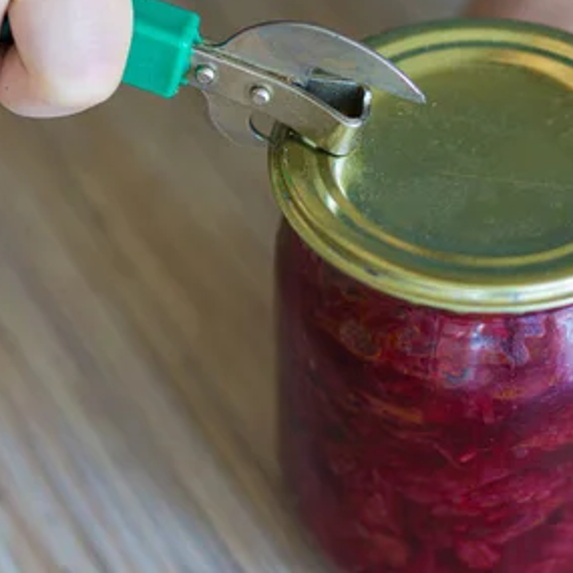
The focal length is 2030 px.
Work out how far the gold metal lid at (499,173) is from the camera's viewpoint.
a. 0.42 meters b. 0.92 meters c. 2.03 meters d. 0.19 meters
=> a. 0.42 meters
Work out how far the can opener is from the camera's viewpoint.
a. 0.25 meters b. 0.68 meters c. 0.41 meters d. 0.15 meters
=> c. 0.41 meters
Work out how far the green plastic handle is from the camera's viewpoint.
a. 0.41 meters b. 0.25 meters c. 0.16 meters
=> a. 0.41 meters
